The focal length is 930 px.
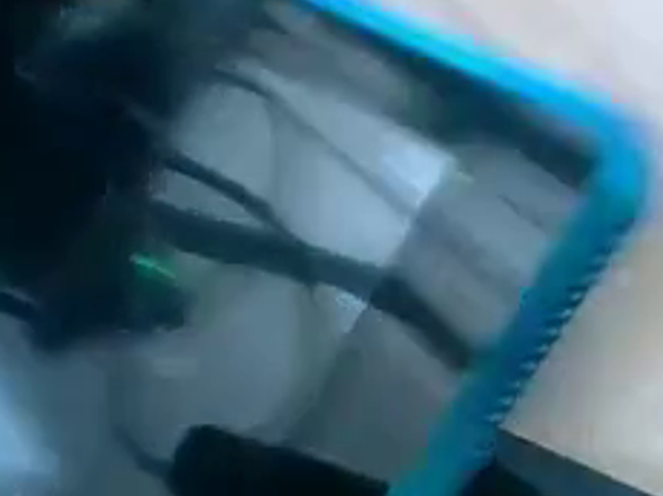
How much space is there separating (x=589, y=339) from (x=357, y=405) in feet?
0.087

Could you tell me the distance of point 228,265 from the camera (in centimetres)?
12.6

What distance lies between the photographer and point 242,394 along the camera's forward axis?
122mm

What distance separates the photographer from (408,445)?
0.366ft

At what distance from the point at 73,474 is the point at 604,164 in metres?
0.082

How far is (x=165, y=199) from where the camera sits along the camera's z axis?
0.132 metres

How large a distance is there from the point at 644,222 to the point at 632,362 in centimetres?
1.5

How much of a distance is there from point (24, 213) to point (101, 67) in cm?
2.6

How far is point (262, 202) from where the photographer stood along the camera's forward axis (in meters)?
0.125

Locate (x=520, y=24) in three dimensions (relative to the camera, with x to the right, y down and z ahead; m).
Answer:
(0.021, -0.026, 0.120)

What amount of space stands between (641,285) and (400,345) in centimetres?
2.6

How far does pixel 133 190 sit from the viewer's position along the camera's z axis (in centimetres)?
13.5

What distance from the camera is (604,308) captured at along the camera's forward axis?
0.112 m

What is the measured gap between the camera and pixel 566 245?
0.110m

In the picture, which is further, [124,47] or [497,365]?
[124,47]

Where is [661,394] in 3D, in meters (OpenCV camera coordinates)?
(0.034, 0.016, 0.108)

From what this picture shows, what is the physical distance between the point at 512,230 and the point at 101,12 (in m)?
0.073

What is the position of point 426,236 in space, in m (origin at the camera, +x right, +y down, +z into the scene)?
(0.010, -0.001, 0.115)

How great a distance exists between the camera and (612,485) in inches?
3.61

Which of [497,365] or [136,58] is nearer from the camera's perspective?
[497,365]
